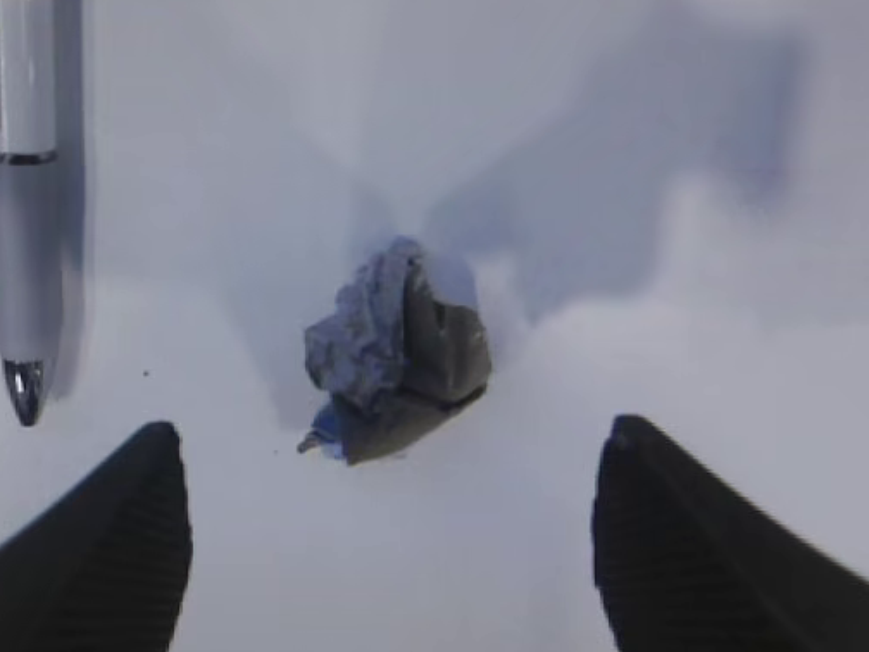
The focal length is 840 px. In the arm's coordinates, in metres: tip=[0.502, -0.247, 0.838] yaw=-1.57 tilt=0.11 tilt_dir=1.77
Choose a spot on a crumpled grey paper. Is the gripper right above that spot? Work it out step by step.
Crumpled grey paper: at (393, 349)
Going straight down, the gripper lands at: (396, 363)
Error right in the picture ≈ 0.000 m
Error up in the picture ≈ 0.000 m
Picture right, in the arm's axes = (cos(yaw), sin(yaw)) = (cos(-1.57), sin(-1.57)) = (0.001, -1.000)
Picture up, in the arm's axes = (-sin(yaw), cos(yaw)) = (1.000, 0.001)
Move = error right × picture right + error up × picture up = 0.000 × (0.001, -1.000) + 0.000 × (1.000, 0.001) = (0.000, 0.000) m
New position = tip + move = (0.502, -0.247) + (0.000, 0.000) = (0.502, -0.247) m
Length of the move = √(0.000² + 0.000²) = 0.000 m
Lined up (within 0.02 m)? 0.000 < 0.02, so yes
